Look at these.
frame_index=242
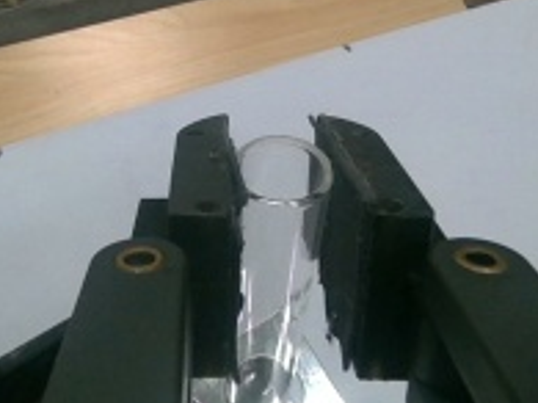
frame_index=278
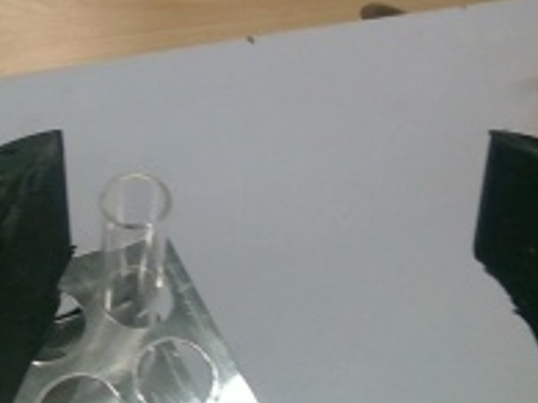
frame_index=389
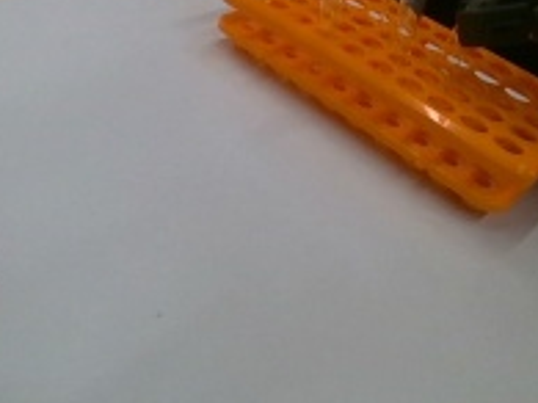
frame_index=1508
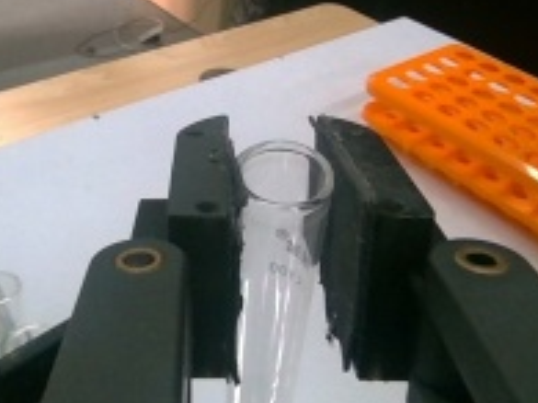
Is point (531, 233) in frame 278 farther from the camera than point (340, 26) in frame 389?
No
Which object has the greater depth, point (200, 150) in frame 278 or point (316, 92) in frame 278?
point (316, 92) in frame 278
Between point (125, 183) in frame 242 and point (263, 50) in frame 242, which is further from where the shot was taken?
point (263, 50) in frame 242
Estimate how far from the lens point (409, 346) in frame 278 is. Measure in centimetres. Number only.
25.7
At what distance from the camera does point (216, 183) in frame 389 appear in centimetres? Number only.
33.5
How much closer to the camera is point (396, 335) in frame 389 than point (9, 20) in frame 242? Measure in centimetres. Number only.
108.3
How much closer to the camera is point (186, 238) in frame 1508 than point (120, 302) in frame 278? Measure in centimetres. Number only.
6.7
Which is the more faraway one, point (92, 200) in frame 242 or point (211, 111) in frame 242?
point (211, 111) in frame 242
